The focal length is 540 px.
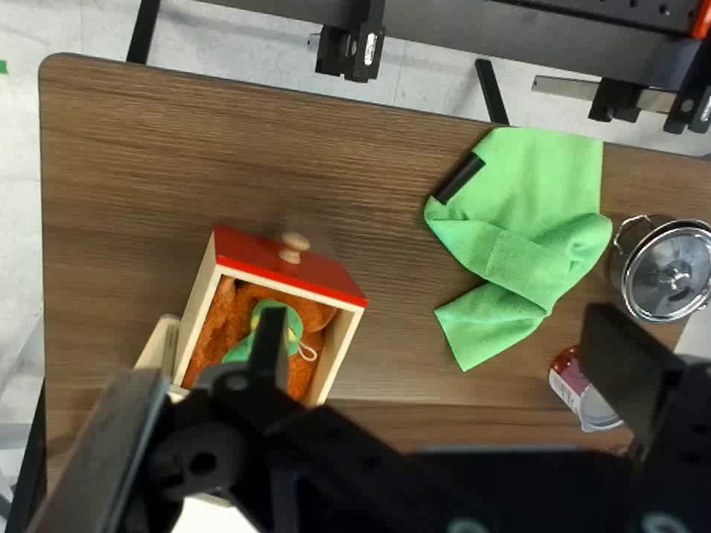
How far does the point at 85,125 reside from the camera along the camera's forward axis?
1.315 ft

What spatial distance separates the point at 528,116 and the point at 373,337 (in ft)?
3.064

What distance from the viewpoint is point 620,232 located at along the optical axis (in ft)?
1.728

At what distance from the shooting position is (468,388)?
55.8 cm

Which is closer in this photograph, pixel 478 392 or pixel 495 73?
pixel 478 392

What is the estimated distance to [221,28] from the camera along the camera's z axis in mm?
1040

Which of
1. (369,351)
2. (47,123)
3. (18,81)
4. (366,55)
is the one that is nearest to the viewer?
(366,55)

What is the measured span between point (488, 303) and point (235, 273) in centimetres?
24.8

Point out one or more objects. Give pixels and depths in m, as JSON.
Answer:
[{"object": "green cloth", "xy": [515, 215], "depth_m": 0.490}]

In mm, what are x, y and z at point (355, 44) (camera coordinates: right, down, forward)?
(0, -148, 364)

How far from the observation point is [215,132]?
0.419 m

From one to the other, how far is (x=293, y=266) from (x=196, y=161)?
113 mm

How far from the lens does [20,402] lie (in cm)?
124.6

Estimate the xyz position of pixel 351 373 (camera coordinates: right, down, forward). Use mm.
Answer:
(-4, 104, 526)

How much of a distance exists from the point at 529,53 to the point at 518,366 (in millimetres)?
302

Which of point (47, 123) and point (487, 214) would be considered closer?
point (47, 123)

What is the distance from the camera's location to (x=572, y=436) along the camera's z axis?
0.616 metres

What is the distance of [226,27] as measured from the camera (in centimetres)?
104.1
